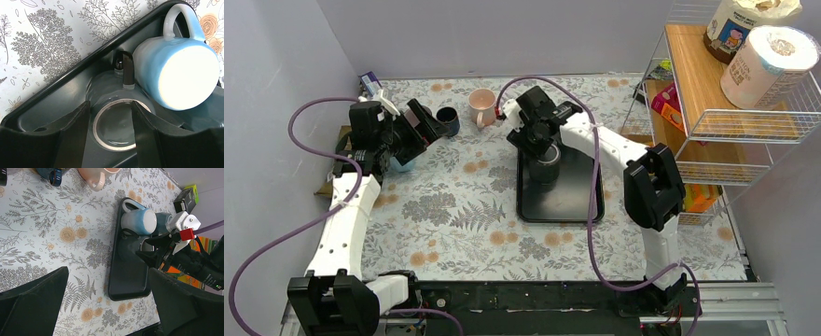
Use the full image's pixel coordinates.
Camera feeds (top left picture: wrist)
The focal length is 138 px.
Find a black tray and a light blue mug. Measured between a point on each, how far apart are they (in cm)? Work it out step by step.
Black tray: at (52, 105), depth ≈ 22.8 cm
Light blue mug: at (178, 70), depth ≈ 14.0 cm
Gap in the image plane ≈ 17.4 cm
Depth gap = 22.8 - 14.0 = 8.8 cm
Total distance = √(gap in the image plane² + depth gap²) = √(17.4² + 8.8²) = 19.5 cm
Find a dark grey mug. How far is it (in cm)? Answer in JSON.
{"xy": [117, 127], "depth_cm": 15.7}
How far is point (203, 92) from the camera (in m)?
0.154
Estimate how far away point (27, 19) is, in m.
0.183
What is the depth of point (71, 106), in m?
0.235
